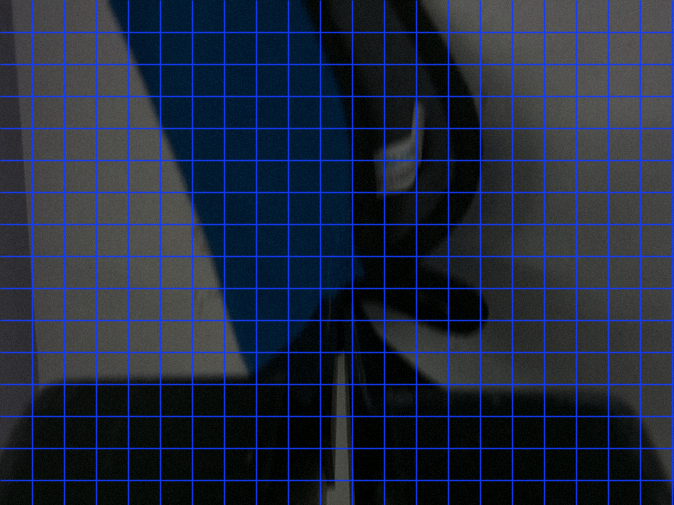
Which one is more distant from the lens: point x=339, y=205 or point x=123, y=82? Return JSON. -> {"value": "point x=123, y=82"}
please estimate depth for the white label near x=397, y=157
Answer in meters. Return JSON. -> {"value_m": 0.160}
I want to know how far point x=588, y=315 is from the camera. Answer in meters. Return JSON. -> {"value_m": 0.142}
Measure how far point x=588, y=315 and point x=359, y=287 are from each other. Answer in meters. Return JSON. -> {"value_m": 0.080}
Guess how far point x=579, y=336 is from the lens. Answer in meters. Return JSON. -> {"value_m": 0.144}
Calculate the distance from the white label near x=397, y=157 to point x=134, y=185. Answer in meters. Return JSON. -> {"value_m": 0.225}
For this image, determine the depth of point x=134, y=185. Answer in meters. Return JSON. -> {"value_m": 0.302}
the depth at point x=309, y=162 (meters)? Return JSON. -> {"value_m": 0.194}
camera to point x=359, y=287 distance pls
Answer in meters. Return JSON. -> {"value_m": 0.153}
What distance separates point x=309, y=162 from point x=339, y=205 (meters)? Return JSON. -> {"value_m": 0.028}
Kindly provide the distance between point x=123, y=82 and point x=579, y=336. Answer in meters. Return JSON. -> {"value_m": 0.325}
